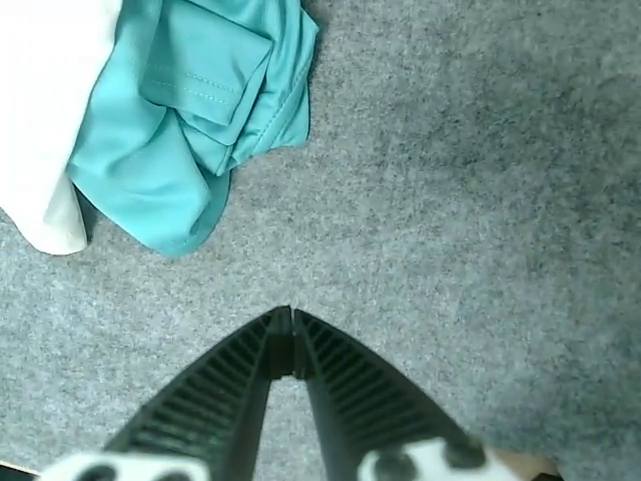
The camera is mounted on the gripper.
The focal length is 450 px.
- Camera distance of the spot at (345, 158)?
- About 9.3 inches.
- How far away from the viewer does the teal shirt at (190, 110) sit?
- About 8.3 inches.
- At what distance from the camera does the white shirt at (41, 120) appear?
- About 7.7 inches.
- Of the spot at (104, 106) and the spot at (270, 165), which sits deeper in the scene?
- The spot at (270, 165).
- Seen from the camera, which is farther off, the spot at (177, 151) or the spot at (245, 299)?
- The spot at (245, 299).
- Let me check the distance from the spot at (245, 299) to the teal shirt at (190, 110).
- About 4.1 inches.
- What's the range from the camera to the spot at (329, 43)?
- About 9.0 inches.
- Quick check: how far is the spot at (180, 78) from the white shirt at (41, 120)?
- About 2.4 inches.
